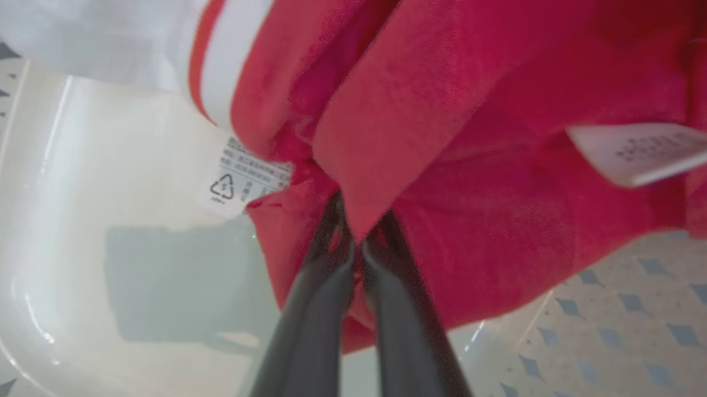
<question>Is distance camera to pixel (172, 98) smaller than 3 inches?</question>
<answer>No</answer>
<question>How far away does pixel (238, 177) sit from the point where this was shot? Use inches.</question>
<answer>5.4</answer>
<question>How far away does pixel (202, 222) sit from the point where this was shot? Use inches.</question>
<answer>5.6</answer>
